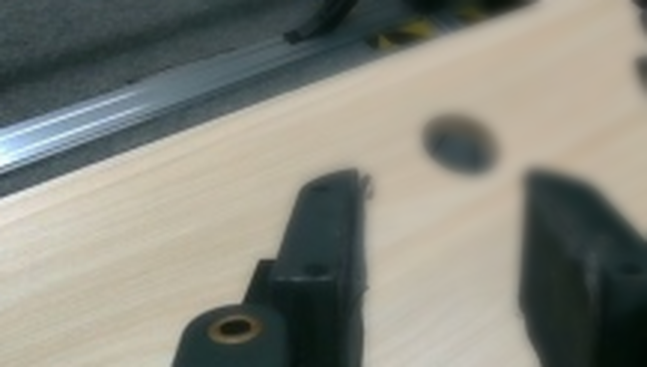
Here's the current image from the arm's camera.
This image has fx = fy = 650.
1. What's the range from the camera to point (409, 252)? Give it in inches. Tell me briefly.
Looking through the camera, point (409, 252) is about 13.1 in away.
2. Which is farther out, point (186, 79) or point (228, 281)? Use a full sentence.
In terms of distance to the camera, between point (186, 79) and point (228, 281) the larger belongs to point (186, 79).
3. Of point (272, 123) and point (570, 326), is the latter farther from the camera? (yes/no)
No
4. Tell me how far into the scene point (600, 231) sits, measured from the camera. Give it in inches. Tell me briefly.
The depth at point (600, 231) is 3.1 in.
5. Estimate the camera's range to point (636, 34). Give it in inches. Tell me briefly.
The distance between the lens and point (636, 34) is 19.2 in.
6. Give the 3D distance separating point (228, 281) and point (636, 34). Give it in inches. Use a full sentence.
In the real scene, point (228, 281) and point (636, 34) are separated by 14.9 in, point to point.
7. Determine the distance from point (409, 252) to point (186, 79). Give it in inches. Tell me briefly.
As the crow flies, point (409, 252) to point (186, 79) is 39.9 in.
